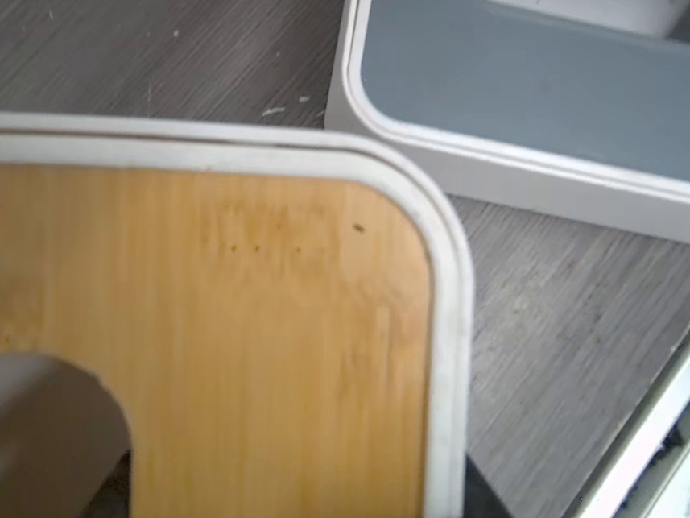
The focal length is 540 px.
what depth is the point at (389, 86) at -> approximately 6.2 in
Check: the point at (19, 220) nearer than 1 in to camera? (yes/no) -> no
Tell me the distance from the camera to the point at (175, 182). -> approximately 2.5 in
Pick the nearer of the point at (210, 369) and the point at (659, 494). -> the point at (210, 369)
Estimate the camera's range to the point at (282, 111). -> approximately 8.3 in
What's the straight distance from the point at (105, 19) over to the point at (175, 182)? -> approximately 7.0 in
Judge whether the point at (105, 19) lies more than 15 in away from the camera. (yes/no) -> no
